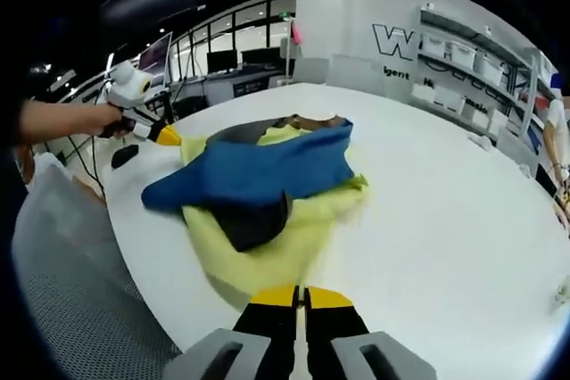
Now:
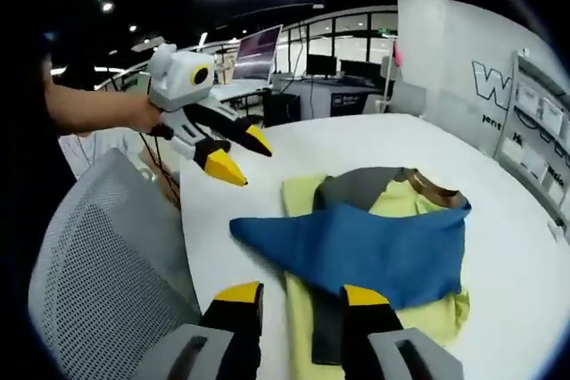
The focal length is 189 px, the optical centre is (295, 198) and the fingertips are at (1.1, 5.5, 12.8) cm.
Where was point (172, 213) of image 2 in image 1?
[100, 208]
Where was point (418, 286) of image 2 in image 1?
[307, 180]
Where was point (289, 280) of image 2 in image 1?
[187, 212]
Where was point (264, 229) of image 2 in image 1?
[166, 185]
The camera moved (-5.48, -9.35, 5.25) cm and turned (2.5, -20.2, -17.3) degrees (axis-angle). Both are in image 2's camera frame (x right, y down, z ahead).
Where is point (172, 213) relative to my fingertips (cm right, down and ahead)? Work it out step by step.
Match in image 1: (100, 208)
Lens distortion: too large to triangulate
Depth ≈ 26.8 cm
Right of the camera ≈ -20.6 cm
Down from the camera ≈ 2.5 cm
From the fingertips = (right, down, depth) - fingertips = (-20.6, 2.5, 26.8) - (1.1, 5.5, 12.8) = (-21.7, -3.0, 14.0) cm
Between the fingers? no
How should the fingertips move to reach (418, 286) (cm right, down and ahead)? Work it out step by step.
Match in image 1: (307, 180)
Lens distortion: too large to triangulate
Depth ≈ 16.6 cm
Right of the camera ≈ 14.2 cm
Down from the camera ≈ 10.1 cm
From the fingertips = (right, down, depth) - fingertips = (14.2, 10.1, 16.6) - (1.1, 5.5, 12.8) = (13.1, 4.6, 3.8) cm
Between the fingers? no
